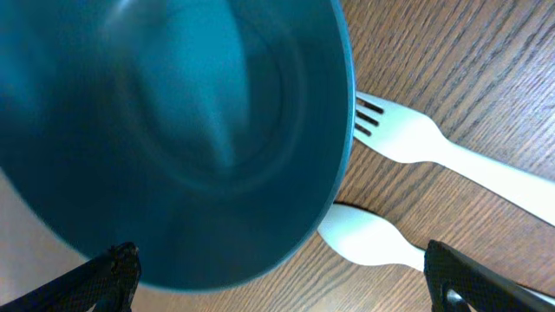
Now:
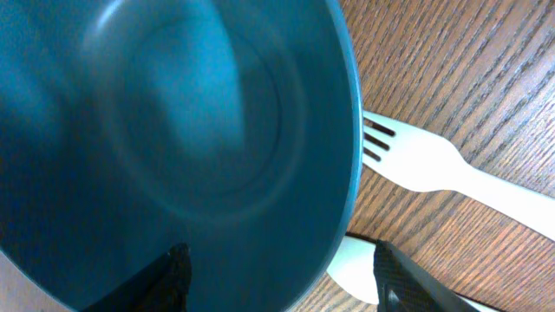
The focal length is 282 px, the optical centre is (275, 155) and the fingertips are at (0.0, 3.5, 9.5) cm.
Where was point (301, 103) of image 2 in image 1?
[302, 84]
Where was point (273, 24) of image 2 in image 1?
[277, 12]
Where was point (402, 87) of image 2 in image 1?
[391, 70]
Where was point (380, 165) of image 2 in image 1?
[370, 139]
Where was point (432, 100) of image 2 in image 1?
[416, 82]
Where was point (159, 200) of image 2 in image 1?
[171, 174]
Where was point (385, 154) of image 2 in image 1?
[375, 130]
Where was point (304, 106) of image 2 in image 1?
[305, 86]
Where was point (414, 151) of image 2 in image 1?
[401, 127]
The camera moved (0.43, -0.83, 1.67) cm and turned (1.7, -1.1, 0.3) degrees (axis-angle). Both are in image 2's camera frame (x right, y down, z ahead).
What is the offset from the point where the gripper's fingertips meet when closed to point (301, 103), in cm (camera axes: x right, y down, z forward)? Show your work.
Same point in image 1: (302, 84)
Lens distortion: small
With the camera's turn undone = (302, 84) rotated by (-1.7, 1.1, -0.3) degrees = (307, 93)
Disparity in y = 93 - 103 = -10 px
Pixels from centre = 93 - 155 = -62 px
Depth = (focal length * move down - pixels from centre * move ahead) / disparity = (282 * (-0.83) - (-62) * 1.67) / (-10) = (-234.06 - (-103.54)) / (-10) = -130.52 / (-10) = 13.1 cm
Right of the camera = (x - centre x) * depth / focal length = (301 - 275) * 13.1 / 282 = 1.2 cm
Down from the camera = (y - centre y) * depth / focal length = (103 - 155) * 13.1 / 282 = -2.4 cm
Offset = (right, down, depth) - fingertips = (1.2, -2.4, 13.1) - (0.0, 3.5, 9.5) = (1.2, -5.9, 3.6) cm
Between the fingers? no
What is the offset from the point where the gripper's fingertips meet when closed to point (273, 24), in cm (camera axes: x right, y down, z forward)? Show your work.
Same point in image 1: (277, 12)
Lens distortion: small, but the shift is too small to rely on once the turn is undone
Depth by eye ~ 11.7 cm
Right of the camera = (x - centre x) * depth / focal length = (273 - 275) * 11.7 / 282 = -0.1 cm
Down from the camera = (y - centre y) * depth / focal length = (24 - 155) * 11.7 / 282 = -5.4 cm
Offset = (right, down, depth) - fingertips = (-0.1, -5.4, 11.7) - (0.0, 3.5, 9.5) = (-0.1, -8.9, 2.2) cm
Between the fingers? no
